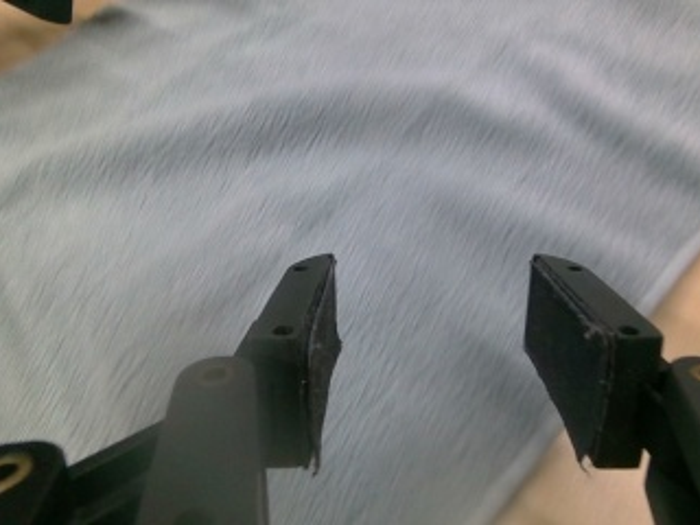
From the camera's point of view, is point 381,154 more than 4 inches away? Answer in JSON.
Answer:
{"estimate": true}
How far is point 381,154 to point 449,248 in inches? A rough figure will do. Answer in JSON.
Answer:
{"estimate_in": 2}
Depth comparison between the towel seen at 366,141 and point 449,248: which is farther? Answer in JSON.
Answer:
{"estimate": "towel seen at 366,141"}
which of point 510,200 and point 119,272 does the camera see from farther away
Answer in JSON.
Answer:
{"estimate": "point 119,272"}
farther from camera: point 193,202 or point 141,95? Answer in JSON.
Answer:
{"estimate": "point 141,95"}
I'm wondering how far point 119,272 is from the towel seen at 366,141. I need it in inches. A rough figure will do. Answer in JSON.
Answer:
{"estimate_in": 4}
